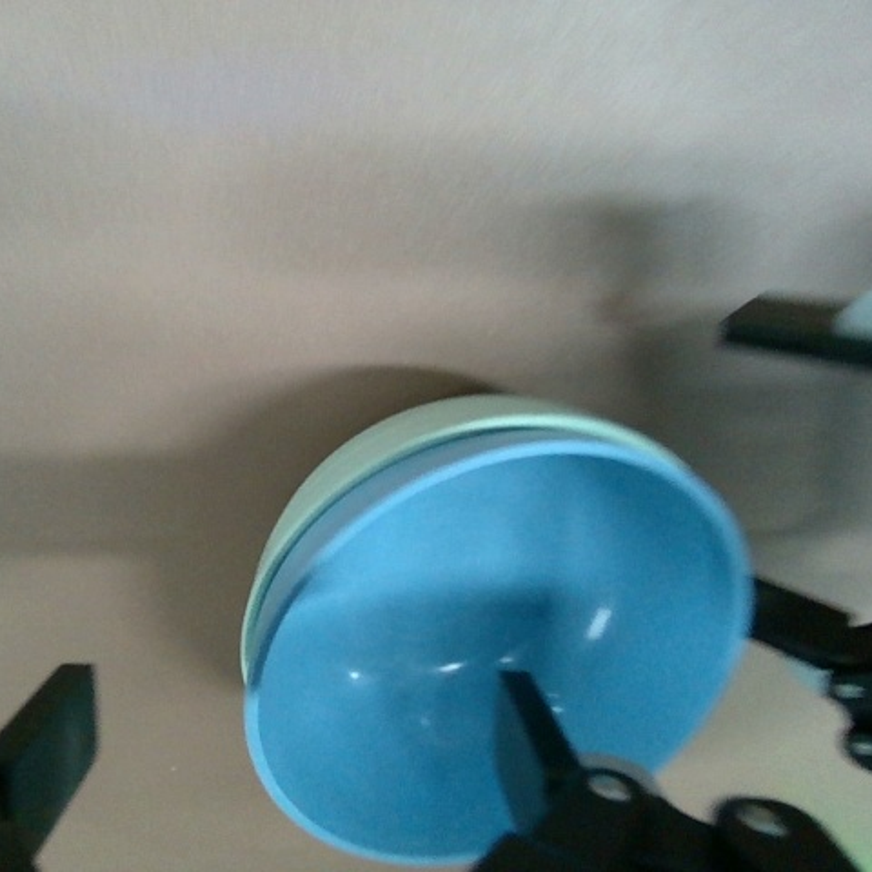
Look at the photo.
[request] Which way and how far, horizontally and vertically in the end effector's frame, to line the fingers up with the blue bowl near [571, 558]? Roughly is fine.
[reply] Right: 8 cm, up: 2 cm.
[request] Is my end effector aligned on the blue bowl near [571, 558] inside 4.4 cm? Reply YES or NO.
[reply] NO.
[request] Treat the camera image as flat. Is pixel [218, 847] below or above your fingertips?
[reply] Below.
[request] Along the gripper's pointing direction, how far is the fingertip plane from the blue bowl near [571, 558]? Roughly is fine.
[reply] 6 cm.
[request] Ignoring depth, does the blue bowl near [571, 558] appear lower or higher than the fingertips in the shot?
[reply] Higher.
